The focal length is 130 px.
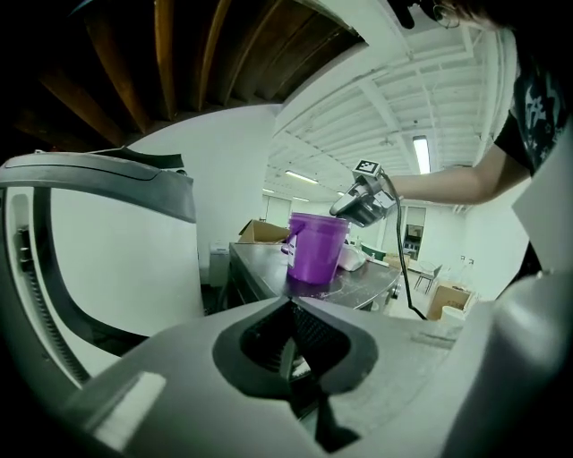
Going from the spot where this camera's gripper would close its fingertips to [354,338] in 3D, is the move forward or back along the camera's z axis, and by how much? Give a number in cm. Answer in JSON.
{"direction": "back", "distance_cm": 5.7}

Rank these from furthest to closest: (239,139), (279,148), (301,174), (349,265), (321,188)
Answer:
(321,188) → (301,174) → (279,148) → (239,139) → (349,265)

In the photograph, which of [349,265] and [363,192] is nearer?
[363,192]

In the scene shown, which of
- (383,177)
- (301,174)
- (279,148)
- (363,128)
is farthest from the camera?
(301,174)

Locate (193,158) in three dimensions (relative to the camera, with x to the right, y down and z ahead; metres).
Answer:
(-0.893, -0.686, 1.046)

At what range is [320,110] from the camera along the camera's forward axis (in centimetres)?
149.8

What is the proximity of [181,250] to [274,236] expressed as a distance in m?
0.950

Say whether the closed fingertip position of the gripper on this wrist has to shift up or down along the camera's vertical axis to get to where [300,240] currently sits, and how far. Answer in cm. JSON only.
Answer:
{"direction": "up", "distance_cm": 3.1}

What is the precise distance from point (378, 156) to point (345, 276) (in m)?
2.961

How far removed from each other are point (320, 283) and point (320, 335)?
0.256 m

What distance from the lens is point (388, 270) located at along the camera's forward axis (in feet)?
1.571

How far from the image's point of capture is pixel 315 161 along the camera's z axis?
3058 mm

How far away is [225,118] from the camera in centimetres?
109.5

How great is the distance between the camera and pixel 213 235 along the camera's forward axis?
4.454 feet

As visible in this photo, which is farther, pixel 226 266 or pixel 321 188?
pixel 321 188

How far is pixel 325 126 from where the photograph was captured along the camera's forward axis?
6.026 ft

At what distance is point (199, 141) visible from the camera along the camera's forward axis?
3.367 feet

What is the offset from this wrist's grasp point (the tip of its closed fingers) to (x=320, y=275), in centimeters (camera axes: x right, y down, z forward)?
(7.2, 5.4, 20.2)

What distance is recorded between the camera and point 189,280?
9.96 inches

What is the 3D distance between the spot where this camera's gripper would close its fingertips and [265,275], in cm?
22.9

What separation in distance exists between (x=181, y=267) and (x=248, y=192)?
140.3 centimetres

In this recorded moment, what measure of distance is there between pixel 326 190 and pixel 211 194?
4.330 metres

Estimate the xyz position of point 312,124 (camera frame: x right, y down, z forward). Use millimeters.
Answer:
(408, -1717, 1840)

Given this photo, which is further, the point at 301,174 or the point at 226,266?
the point at 301,174

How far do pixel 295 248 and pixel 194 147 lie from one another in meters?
1.415

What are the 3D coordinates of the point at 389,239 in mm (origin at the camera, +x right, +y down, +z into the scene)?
(3631, 312, 4132)

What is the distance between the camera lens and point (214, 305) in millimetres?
1157
